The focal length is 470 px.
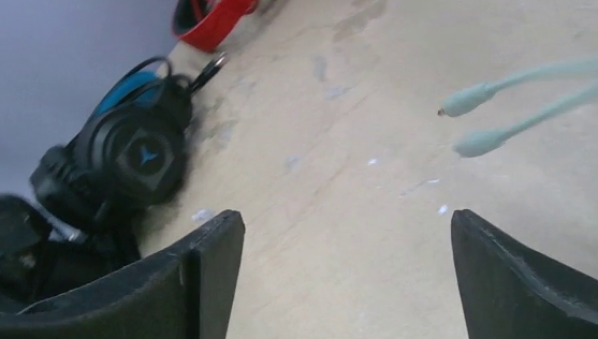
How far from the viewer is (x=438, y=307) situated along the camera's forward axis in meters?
0.262

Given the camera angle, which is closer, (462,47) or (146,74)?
(462,47)

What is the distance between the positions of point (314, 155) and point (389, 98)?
0.253ft

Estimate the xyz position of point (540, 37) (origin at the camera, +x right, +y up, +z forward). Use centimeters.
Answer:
(15.7, 8.7, 28.8)

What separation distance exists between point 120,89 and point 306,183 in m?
0.318

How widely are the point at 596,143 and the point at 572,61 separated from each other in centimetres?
5.8

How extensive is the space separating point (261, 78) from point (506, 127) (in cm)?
26.9

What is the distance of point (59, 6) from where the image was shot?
24.23 inches

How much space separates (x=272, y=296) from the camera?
13.84 inches

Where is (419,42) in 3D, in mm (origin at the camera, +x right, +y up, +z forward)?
(95, 100, 357)

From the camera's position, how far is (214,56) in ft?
1.855

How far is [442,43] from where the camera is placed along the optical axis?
340 millimetres

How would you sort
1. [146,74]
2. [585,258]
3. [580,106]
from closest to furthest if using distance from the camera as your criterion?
[585,258], [580,106], [146,74]

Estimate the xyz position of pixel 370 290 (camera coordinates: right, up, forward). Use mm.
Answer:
(47, -78, 297)

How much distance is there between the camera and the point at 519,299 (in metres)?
0.089

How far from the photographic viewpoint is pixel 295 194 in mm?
380

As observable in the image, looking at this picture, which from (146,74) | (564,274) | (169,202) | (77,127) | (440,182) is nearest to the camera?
(564,274)

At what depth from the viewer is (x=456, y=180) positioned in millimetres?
287

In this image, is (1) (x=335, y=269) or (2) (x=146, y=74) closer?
(1) (x=335, y=269)

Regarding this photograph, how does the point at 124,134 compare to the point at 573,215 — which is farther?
the point at 124,134

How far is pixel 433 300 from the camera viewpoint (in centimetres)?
26.6

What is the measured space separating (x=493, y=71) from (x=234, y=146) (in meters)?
0.255

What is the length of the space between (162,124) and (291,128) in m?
0.139
